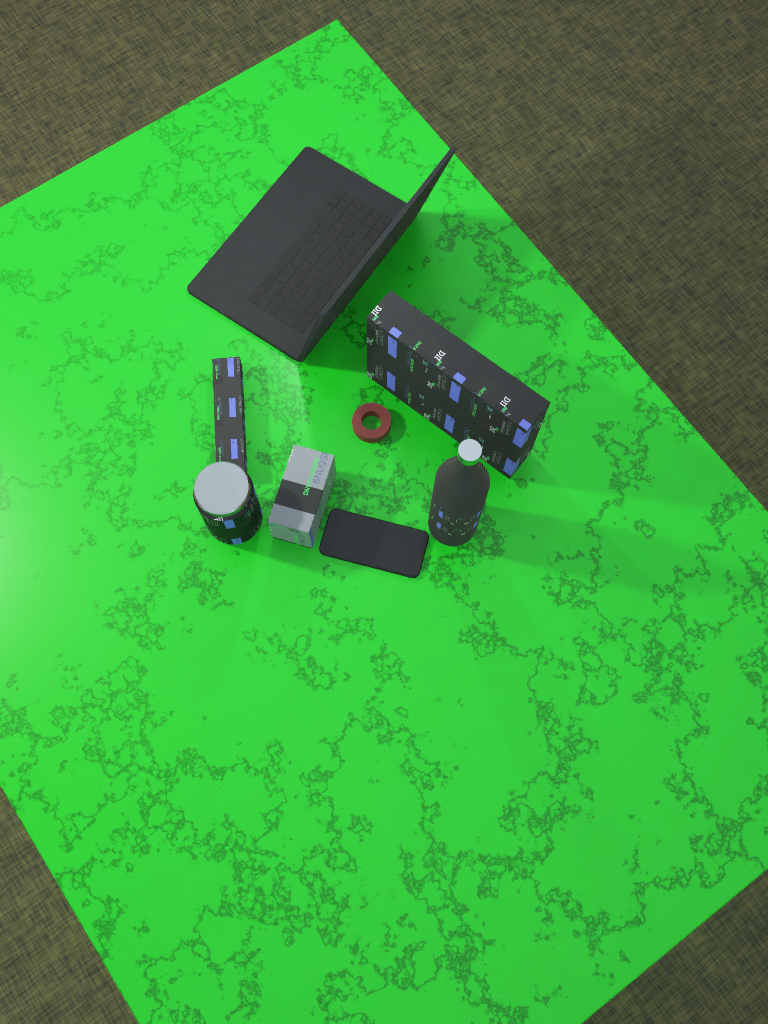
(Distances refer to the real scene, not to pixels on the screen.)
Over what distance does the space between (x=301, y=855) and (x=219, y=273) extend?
928mm

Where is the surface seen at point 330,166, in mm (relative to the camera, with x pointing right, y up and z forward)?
(-92, 595, 1771)

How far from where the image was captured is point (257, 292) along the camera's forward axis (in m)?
1.692

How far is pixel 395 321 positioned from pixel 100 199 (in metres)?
0.635

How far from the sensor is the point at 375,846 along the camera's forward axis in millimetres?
1433

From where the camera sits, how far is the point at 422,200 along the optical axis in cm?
163.4

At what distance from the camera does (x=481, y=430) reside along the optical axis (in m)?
1.526

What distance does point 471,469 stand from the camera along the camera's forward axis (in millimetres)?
1324

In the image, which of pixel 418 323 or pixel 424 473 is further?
pixel 424 473

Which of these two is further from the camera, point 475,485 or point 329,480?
point 329,480

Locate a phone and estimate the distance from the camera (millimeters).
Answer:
(374, 543), 1563 millimeters

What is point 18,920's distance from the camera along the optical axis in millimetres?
2145

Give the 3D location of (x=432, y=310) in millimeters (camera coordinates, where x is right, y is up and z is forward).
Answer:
(80, 333, 1699)

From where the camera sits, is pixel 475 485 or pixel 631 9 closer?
pixel 475 485

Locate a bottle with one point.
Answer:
(459,495)

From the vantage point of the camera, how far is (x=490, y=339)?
66.26 inches

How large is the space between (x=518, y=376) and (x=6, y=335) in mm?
836

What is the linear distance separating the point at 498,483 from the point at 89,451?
2.111ft

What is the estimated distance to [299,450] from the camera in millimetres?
1529
